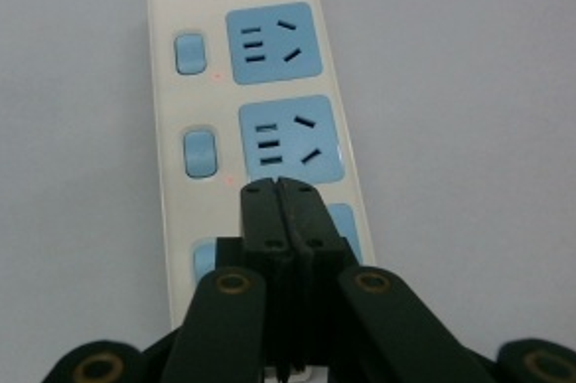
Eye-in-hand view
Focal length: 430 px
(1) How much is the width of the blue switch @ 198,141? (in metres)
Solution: Around 0.012m, I'd say.
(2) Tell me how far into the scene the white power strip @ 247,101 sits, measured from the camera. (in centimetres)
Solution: About 16.1cm from the camera.
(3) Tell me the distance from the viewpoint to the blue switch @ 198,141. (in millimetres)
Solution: About 157mm from the camera.
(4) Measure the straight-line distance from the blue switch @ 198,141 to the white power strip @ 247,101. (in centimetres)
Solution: It comes to 2.4cm.
